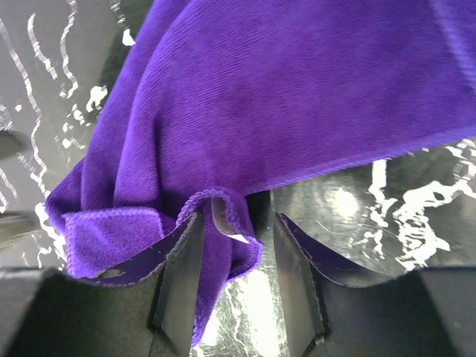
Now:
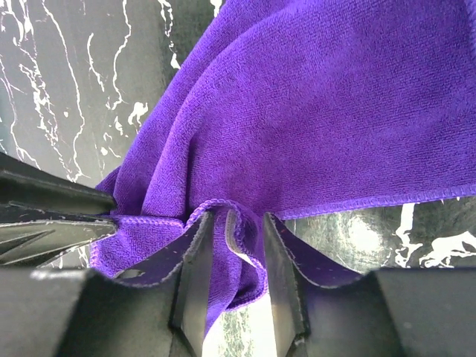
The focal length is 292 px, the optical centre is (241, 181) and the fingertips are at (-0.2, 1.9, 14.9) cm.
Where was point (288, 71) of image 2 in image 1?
[247, 35]
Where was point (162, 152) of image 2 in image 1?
[126, 135]
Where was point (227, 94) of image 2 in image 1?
[186, 67]
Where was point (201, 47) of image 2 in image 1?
[153, 18]
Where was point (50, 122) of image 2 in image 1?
[2, 119]
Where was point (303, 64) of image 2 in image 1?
[261, 25]
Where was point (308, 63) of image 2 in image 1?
[266, 24]
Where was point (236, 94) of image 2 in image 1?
[195, 65]
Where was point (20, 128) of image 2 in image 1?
out of view
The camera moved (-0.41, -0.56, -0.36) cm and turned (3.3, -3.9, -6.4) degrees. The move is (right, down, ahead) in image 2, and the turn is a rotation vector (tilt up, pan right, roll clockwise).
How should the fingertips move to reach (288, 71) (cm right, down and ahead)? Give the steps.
Match in image 1: (247, 35)
Lens distortion: small
With the camera's turn undone = (247, 35) rotated by (-3.3, 3.9, 6.4) degrees = (281, 57)
Disparity in y = 57 - 71 = -14 px
Pixels from centre = 57 - 181 = -124 px
Depth = (focal length * move down - pixels from centre * move ahead) / disparity = (292 * (-0.56) - (-124) * (-0.36)) / (-14) = (-163.52 - 44.64) / (-14) = -208.16 / (-14) = 14.9 cm
Right of the camera = (x - centre x) * depth / focal length = (288 - 241) * 14.9 / 292 = 2.4 cm
Down from the camera = (y - centre y) * depth / focal length = (71 - 181) * 14.9 / 292 = -5.6 cm
From the fingertips = (right, down, depth) - fingertips = (2.4, -5.6, 14.9) - (-0.2, 1.9, 14.9) = (2.6, -7.5, 0.0) cm
If I closed now, would that point be between the fingertips? no
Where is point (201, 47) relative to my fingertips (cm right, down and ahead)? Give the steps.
Match in image 1: (153, 18)
Lens distortion: small
With the camera's turn undone = (153, 18) rotated by (-3.3, 3.9, 6.4) degrees = (193, 34)
Disparity in y = 34 - 47 = -13 px
Pixels from centre = 34 - 181 = -147 px
Depth = (focal length * move down - pixels from centre * move ahead) / disparity = (292 * (-0.56) - (-147) * (-0.36)) / (-13) = (-163.52 - 52.92) / (-13) = -216.44 / (-13) = 16.6 cm
Right of the camera = (x - centre x) * depth / focal length = (201 - 241) * 16.6 / 292 = -2.3 cm
Down from the camera = (y - centre y) * depth / focal length = (47 - 181) * 16.6 / 292 = -7.6 cm
From the fingertips = (right, down, depth) - fingertips = (-2.3, -7.6, 16.6) - (-0.2, 1.9, 14.9) = (-2.1, -9.5, 1.7) cm
If I closed now, would that point be between the fingertips? no
